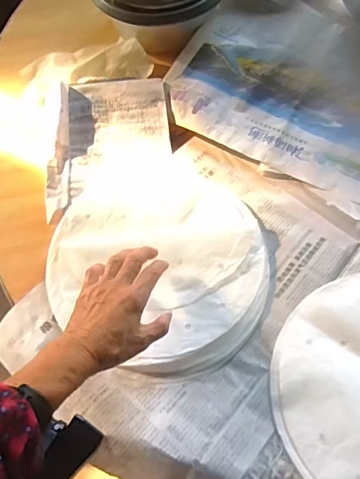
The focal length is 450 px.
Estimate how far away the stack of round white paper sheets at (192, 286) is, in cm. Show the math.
Endpoints: (45, 264), (271, 266)
Real size ≈ 27.9 cm
Apparent size = √((271 − 45)² + (266 − 264)²) = 226 px
Distance = focal length × real size ÷ apparent size = 450 × 27.9 ÷ 226 = 55.6 cm
